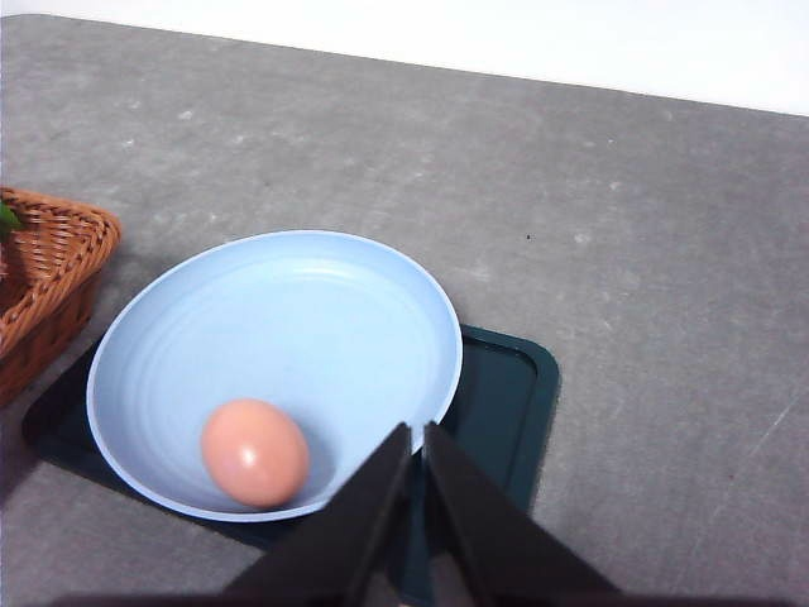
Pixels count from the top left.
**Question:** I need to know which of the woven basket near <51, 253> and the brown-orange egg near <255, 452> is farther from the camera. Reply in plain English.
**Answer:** From the camera's viewpoint, the farther of the woven basket near <51, 253> and the brown-orange egg near <255, 452> is the woven basket.

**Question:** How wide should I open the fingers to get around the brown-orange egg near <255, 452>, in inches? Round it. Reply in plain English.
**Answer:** The brown-orange egg near <255, 452> measures 2 inches across.

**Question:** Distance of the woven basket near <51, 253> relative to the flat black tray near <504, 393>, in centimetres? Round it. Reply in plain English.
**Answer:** The distance of the flat black tray near <504, 393> from the woven basket near <51, 253> is about 30 centimetres.

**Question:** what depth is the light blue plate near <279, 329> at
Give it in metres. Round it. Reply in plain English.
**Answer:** Along the camera's viewing axis, the light blue plate near <279, 329> is 0.36 metres out.

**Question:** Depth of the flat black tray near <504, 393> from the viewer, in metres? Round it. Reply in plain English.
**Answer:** The z-distance from the camera to the flat black tray near <504, 393> is 0.33 metres.

